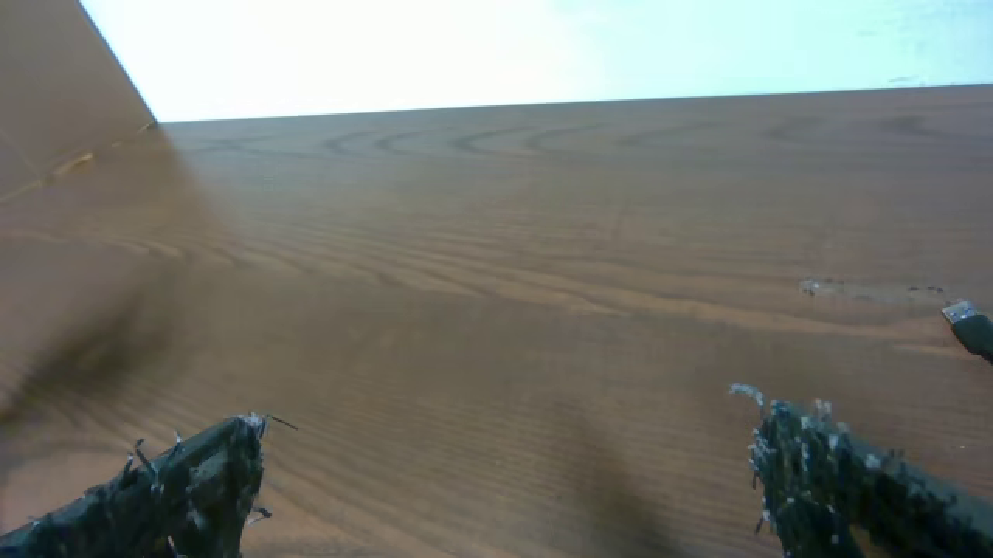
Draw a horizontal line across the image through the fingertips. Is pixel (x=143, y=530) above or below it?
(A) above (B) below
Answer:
B
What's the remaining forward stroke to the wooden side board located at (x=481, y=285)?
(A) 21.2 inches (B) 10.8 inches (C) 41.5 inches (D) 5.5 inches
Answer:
B
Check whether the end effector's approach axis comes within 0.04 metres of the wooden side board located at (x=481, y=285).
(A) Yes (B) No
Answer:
B
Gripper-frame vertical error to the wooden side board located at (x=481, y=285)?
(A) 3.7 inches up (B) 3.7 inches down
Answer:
B
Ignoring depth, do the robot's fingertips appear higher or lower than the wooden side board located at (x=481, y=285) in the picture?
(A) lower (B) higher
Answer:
A
